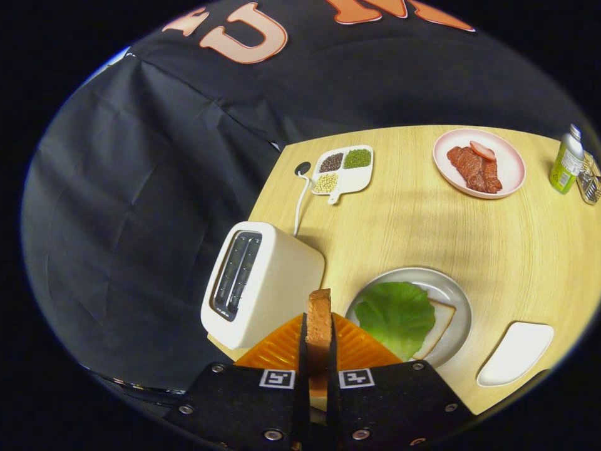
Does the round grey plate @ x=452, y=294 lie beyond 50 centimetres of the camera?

No.

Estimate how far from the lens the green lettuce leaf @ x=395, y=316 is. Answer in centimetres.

Approximately 24.3 centimetres.

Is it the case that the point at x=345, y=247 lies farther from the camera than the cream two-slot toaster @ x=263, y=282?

Yes.

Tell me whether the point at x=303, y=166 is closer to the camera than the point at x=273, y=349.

No.

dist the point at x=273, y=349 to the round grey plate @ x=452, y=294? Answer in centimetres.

Approximately 26.8 centimetres.

